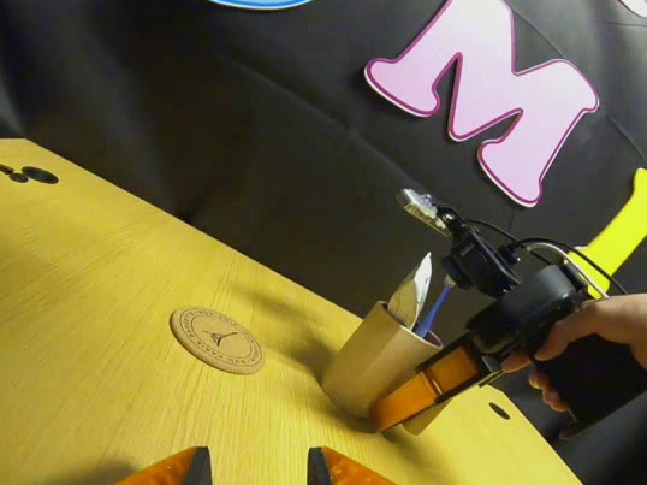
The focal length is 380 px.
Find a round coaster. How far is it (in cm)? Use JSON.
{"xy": [218, 341], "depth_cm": 30.8}
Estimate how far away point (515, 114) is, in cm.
44.2
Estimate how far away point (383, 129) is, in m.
0.476
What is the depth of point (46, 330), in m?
0.203
